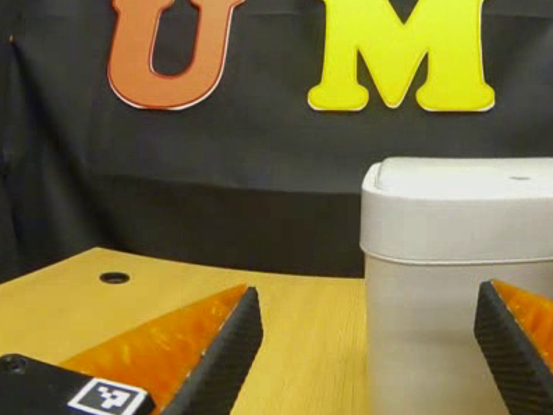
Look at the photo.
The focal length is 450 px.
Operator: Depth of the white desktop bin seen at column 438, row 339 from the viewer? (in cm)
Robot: about 24.4 cm
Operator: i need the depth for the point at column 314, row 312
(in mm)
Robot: about 630 mm
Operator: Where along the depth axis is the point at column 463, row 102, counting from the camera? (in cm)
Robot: about 70.0 cm
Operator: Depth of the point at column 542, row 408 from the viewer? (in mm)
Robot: about 82 mm
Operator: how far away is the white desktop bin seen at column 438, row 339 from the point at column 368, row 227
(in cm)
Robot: about 8.9 cm
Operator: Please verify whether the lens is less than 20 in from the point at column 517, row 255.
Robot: yes
